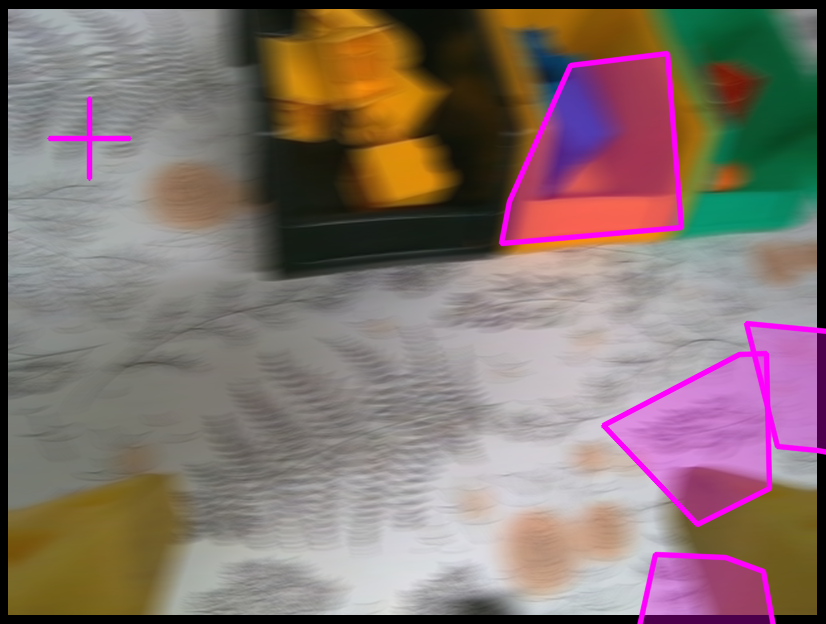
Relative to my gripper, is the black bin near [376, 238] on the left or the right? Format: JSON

{"estimate": "left"}

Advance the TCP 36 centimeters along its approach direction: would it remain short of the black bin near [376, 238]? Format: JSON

{"estimate": false}

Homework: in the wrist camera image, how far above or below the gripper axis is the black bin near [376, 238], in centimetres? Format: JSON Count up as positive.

{"up_cm": 0.3}

